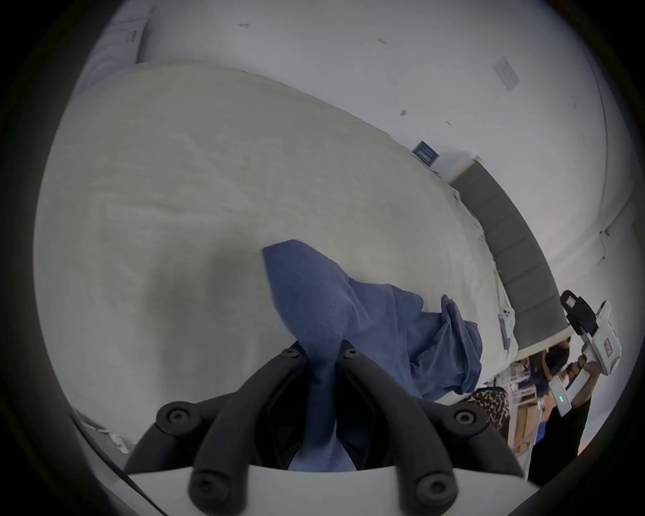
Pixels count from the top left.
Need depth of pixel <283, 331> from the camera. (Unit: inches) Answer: It's about 7 inches away.
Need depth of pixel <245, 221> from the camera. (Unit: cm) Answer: The camera is 21 centimeters from pixel <245, 221>.
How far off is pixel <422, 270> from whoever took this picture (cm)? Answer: Somewhere near 36 centimeters.
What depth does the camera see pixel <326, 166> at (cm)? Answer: It's roughly 35 centimeters from the lens.
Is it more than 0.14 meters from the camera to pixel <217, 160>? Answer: Yep
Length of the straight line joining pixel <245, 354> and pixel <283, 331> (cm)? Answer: About 4 centimeters, straight-line.
